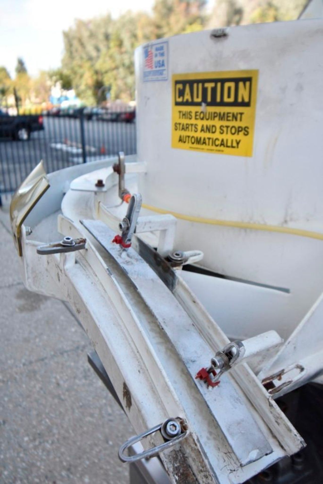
Now find how far the metal clamp lever located at x=166, y=432 is from the made in usa sticker located at x=155, y=61.
[1] 11 inches
[2] 18 inches
Answer: 2
As seen in the photo, which lies farther from the camera: the point at x=172, y=399 or the made in usa sticker?
[1] the point at x=172, y=399
[2] the made in usa sticker
Answer: 2
Give me the range from the camera to the curved metal guide located at x=189, y=351.
[1] 10 inches
[2] 15 inches
[3] 23 inches
Answer: 3
For this image, determine the depth of the metal clamp lever located at x=166, y=432.
[1] 9 inches
[2] 20 inches
[3] 4 inches
Answer: 2
Can you tell if the point at x=295, y=129 is closer to the camera than the metal latch located at x=239, y=356?
[1] Yes
[2] No
Answer: 2
Could you work out the distance between the point at x=196, y=174 and the curved metal guide located at x=189, y=351?
[1] 13 inches
[2] 10 inches
[3] 19 inches
[4] 7 inches
Answer: 2
At what distance from the camera does the point at x=240, y=130 appear?
[1] 27 inches
[2] 47 inches
Answer: 1
I want to know how far the point at x=196, y=174 is from the camera.
[1] 51 inches
[2] 29 inches
Answer: 2
